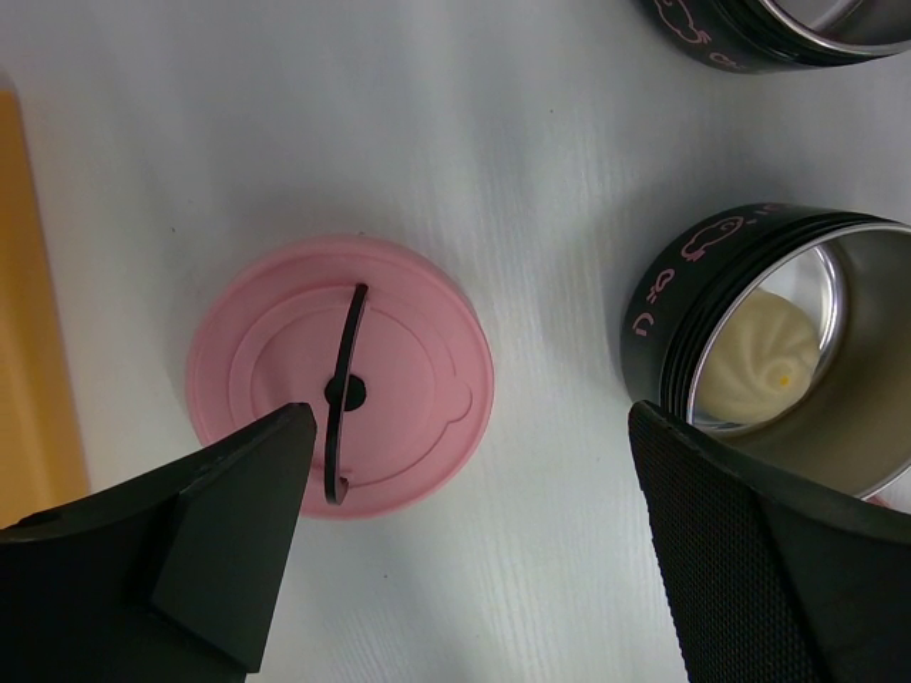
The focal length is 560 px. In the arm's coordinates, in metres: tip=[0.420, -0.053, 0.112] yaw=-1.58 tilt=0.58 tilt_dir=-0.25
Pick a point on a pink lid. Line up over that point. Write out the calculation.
Pink lid: at (343, 377)
Going straight down, the gripper lands at: (439, 333)
Offset right in the picture ≈ -0.035 m
Offset up in the picture ≈ -0.003 m
Picture right, in the arm's axes = (cos(yaw), sin(yaw)) = (cos(-1.58), sin(-1.58)) = (-0.009, -1.000)
Picture up, in the arm's axes = (-sin(yaw), cos(yaw)) = (1.000, -0.009)
Move = offset right × picture right + offset up × picture up = -0.035 × (-0.009, -1.000) + (-0.003) × (1.000, -0.009) = (-0.003, 0.035) m
New position = tip + move = (0.420, -0.053) + (-0.003, 0.035) = (0.417, -0.018) m
Length of the move = √((-0.003)² + 0.035²) = 0.035 m
Lined up already (within 0.02 m)? 0.035 ≥ 0.02, so no
